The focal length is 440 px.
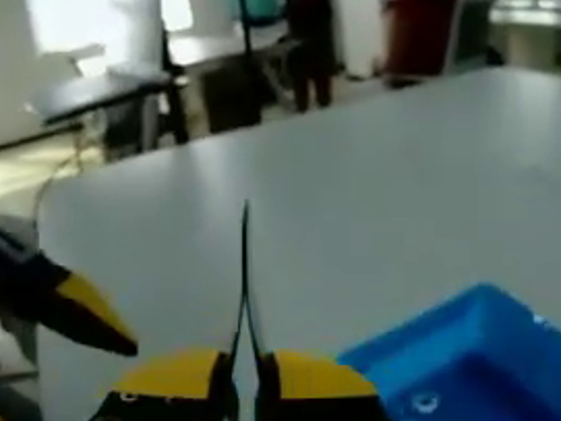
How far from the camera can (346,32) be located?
4.232m

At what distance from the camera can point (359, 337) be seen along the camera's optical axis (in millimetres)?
315

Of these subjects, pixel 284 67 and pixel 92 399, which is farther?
pixel 284 67

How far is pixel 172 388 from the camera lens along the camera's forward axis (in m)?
0.084

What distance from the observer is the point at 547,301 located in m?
0.305

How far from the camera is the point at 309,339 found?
12.62 inches

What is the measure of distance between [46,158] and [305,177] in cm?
348.9

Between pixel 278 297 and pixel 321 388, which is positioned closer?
pixel 321 388

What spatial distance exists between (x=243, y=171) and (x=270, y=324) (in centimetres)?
33.2

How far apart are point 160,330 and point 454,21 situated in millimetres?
1696

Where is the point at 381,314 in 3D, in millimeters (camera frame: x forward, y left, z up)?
(335, -80, -83)

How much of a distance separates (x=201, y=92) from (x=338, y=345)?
2.713 meters

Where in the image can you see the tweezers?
(243, 274)

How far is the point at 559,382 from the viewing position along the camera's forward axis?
0.207 metres

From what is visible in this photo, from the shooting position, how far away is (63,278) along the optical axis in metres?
0.201

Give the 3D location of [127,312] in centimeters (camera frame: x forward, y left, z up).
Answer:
(36.6, 13.2, -9.3)

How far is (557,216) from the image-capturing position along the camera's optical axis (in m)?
0.407

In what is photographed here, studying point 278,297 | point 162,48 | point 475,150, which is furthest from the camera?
point 162,48
